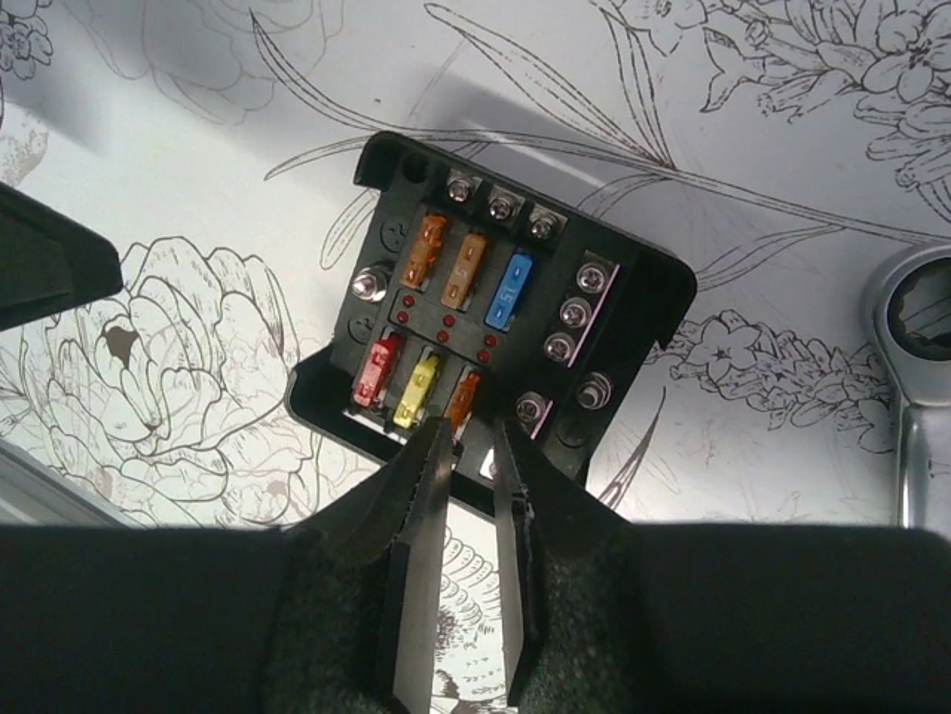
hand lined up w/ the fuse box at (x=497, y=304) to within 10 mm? no
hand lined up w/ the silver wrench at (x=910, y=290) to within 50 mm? no
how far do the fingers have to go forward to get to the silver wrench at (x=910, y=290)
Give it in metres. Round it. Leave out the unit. 0.03
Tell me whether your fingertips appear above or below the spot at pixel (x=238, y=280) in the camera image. below
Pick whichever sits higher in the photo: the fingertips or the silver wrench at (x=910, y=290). the silver wrench at (x=910, y=290)
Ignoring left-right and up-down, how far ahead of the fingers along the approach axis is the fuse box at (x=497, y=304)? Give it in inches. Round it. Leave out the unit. 1
